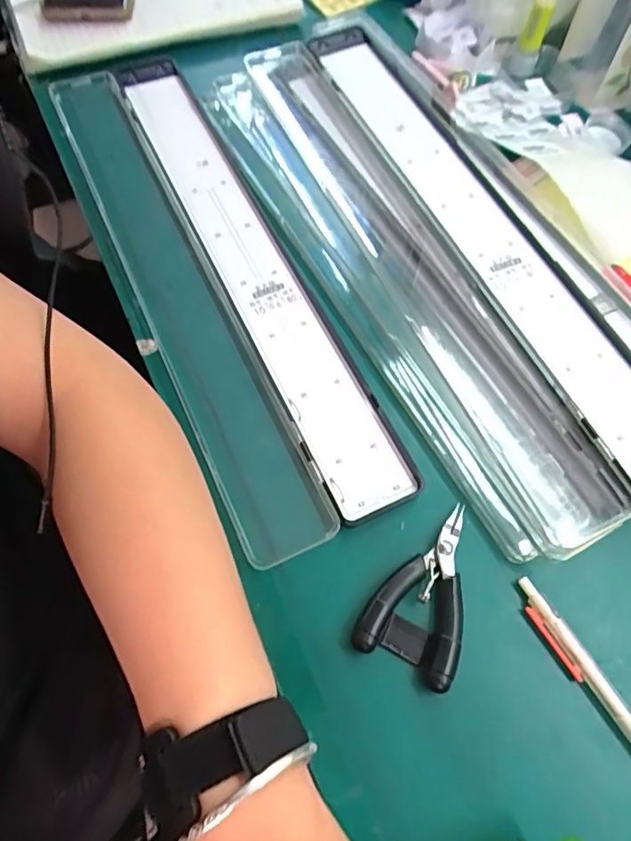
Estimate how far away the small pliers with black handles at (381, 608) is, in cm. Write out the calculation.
Edges: (462, 505), (384, 649)
True span ≈ 8.9 cm
Apparent span = sqrt((462 - 384)^2 + (649 - 505)^2) = 164 px
Focal length ≈ 530 px
Depth = focal length * true span / apparent span = 530 * 8.9 / 164 = 28.8 cm
